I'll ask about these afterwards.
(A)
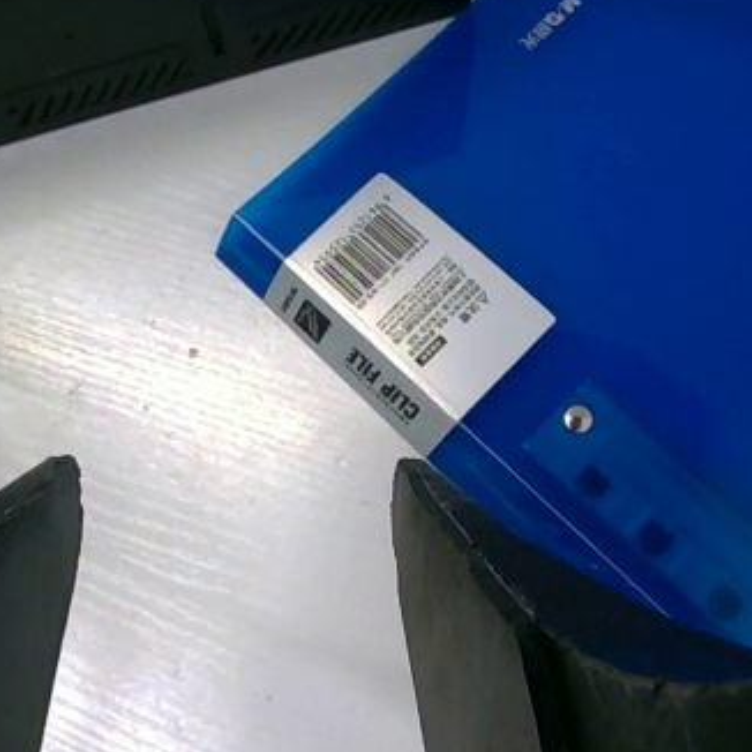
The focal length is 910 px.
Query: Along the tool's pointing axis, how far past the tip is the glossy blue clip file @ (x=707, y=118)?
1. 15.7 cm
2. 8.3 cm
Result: 1. 15.7 cm
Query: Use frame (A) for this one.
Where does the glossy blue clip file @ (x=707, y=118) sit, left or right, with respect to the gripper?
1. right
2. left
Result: 1. right
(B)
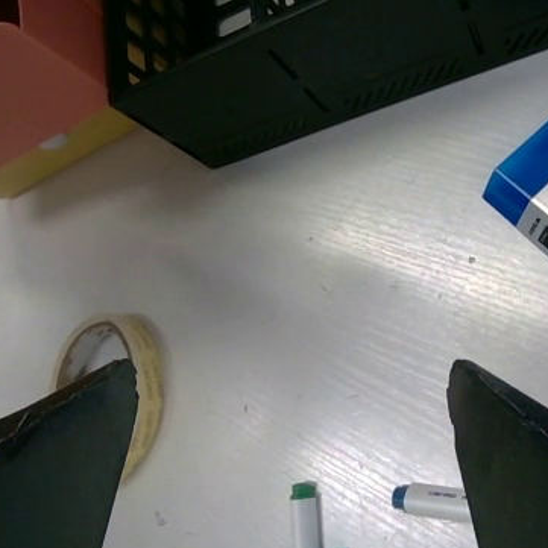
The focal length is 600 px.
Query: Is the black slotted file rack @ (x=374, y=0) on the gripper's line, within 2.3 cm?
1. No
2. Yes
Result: 1. No
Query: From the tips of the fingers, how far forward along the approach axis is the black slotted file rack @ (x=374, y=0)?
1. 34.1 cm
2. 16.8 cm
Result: 2. 16.8 cm
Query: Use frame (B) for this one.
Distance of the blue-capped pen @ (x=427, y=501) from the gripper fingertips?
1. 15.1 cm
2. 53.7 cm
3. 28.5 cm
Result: 1. 15.1 cm
